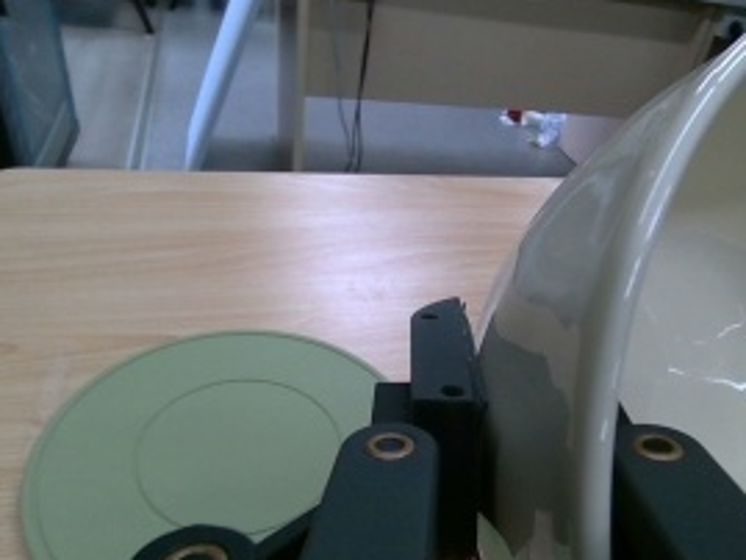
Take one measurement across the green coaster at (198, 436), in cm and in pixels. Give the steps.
Actual size ≈ 15.6 cm
Edges: (22, 524), (373, 371)
Apparent size = √((373 - 22)² + (524 - 371)²) = 383 px
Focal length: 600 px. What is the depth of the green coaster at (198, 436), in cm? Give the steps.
Distance = focal length × actual size / apparent size = 600 × 15.6 / 383 = 24.4 cm
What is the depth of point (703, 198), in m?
0.14
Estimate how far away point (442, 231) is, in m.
0.44
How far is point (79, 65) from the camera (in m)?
2.35
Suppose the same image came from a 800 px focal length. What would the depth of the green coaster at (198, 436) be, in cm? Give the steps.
Distance = focal length × actual size / apparent size = 800 × 15.6 / 383 = 32.6 cm
